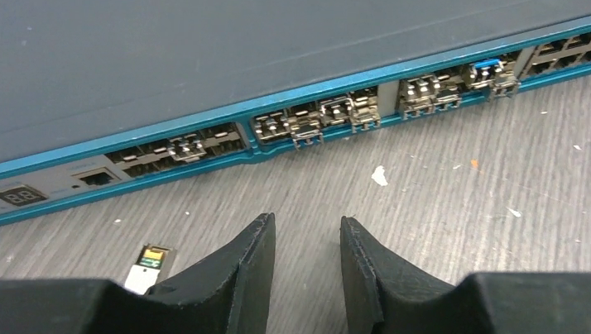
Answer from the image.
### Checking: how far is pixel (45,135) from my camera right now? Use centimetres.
15.7 centimetres.

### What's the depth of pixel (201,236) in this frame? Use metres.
0.171 metres.

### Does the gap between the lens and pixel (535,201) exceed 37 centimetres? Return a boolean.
False

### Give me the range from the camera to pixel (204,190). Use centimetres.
18.3 centimetres.

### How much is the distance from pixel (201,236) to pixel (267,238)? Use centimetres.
5.9 centimetres.

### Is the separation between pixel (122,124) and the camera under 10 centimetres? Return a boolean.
False

